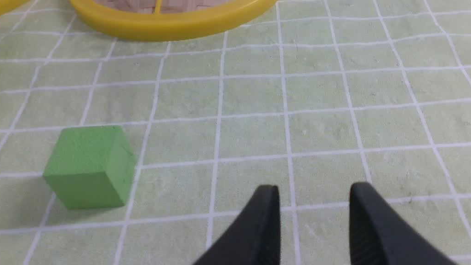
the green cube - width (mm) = 50
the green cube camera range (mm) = 227
